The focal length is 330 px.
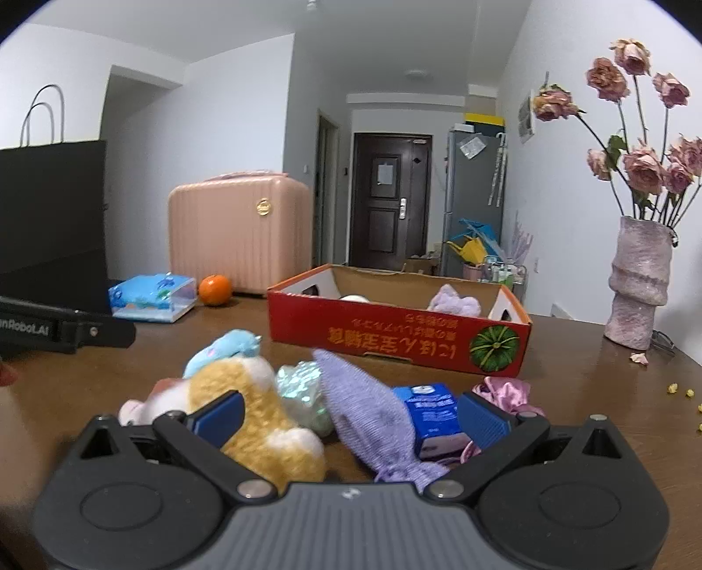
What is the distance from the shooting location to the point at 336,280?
0.62 meters

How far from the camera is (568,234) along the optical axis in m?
1.22

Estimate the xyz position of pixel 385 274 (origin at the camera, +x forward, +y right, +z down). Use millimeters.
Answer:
(586, 59, -77)

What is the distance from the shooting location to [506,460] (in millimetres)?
65

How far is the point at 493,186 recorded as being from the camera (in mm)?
2660

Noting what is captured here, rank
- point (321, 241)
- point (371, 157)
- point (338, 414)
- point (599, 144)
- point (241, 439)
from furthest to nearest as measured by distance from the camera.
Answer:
point (371, 157), point (321, 241), point (599, 144), point (338, 414), point (241, 439)

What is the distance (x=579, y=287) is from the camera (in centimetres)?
109.1

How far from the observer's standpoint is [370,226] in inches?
189.29

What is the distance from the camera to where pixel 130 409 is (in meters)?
0.17

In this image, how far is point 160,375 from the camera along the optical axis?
320 millimetres

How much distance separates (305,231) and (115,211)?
4.10m

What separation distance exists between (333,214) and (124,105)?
332.4 cm

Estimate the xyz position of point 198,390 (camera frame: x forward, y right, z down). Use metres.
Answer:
(0.174, -0.090, 0.043)

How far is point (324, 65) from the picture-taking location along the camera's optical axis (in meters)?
2.94

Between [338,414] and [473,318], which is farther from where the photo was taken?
[473,318]

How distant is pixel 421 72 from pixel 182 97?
8.957ft

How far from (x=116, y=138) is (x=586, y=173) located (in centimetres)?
478.3

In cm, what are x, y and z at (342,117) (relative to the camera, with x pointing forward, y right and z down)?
(389.4, -13.5, -275.2)

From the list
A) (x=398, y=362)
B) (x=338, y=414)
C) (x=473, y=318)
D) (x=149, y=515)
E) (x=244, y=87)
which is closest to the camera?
(x=149, y=515)

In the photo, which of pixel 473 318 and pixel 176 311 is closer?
pixel 473 318

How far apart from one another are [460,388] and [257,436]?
239mm

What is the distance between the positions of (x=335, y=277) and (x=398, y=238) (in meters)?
4.35

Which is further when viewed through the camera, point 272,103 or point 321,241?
point 321,241
